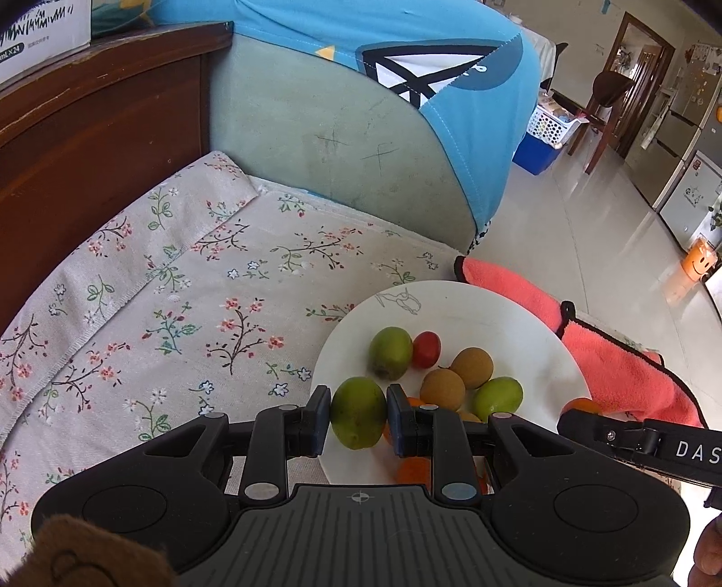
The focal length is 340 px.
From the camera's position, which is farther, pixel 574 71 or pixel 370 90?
pixel 574 71

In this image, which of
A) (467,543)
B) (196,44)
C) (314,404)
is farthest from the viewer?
(196,44)

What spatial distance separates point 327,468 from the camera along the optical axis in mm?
165

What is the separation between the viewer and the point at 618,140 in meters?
3.16

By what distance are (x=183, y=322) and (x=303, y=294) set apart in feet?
0.30

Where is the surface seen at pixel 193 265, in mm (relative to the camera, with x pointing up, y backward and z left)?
(39, -253, 139)

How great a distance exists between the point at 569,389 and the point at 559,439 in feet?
0.59

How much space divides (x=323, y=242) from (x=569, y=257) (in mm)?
1070

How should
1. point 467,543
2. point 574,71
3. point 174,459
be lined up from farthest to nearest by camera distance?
point 574,71, point 174,459, point 467,543

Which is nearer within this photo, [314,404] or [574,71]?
[314,404]

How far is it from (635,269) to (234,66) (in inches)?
65.21

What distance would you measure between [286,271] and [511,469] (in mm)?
229

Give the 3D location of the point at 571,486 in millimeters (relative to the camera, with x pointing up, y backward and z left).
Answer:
(-37, -54, -44)

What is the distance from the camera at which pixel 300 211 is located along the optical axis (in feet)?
1.04

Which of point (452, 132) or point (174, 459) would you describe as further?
point (452, 132)

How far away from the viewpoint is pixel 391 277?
291mm

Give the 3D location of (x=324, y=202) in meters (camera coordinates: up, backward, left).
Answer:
(0.111, -0.328, 0.037)

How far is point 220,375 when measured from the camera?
0.20 meters

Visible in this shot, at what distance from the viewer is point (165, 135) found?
246 millimetres

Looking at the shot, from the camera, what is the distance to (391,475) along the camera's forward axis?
0.565 feet

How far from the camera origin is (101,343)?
0.19 meters

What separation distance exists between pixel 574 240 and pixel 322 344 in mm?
1284

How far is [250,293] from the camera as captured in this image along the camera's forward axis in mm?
243
